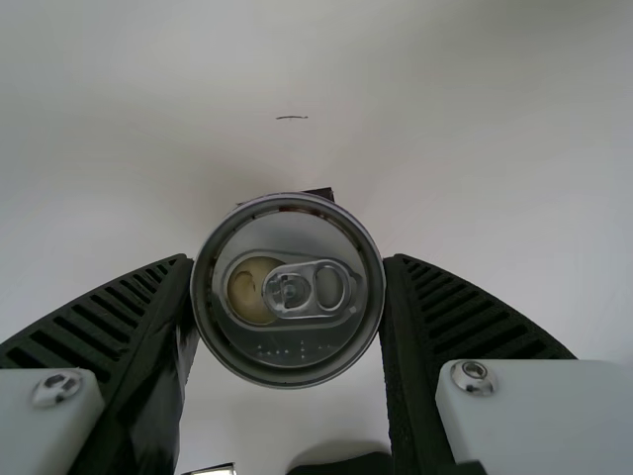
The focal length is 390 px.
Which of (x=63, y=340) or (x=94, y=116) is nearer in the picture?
(x=63, y=340)

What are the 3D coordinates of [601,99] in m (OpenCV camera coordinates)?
(0.221, -0.102, 0.296)

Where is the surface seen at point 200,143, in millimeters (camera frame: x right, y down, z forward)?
(-86, -64, 284)

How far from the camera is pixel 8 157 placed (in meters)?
0.28

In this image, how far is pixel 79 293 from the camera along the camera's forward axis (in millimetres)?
278

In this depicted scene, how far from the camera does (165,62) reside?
0.28 m

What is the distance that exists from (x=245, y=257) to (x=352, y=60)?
0.23 m

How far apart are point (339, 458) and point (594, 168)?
29.4 centimetres

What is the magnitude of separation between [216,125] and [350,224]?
0.20 meters

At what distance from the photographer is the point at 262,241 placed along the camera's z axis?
114mm

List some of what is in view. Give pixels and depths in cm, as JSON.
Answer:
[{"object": "purple can", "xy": [287, 341], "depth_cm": 11.1}]

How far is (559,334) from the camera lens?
11.52 inches

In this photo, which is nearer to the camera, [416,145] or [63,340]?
[63,340]

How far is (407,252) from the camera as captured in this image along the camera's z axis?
28.8 cm

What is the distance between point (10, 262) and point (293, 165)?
0.22 meters

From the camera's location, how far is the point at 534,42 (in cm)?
29.5

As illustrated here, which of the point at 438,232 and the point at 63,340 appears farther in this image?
the point at 438,232

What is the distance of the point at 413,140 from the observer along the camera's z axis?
0.29m
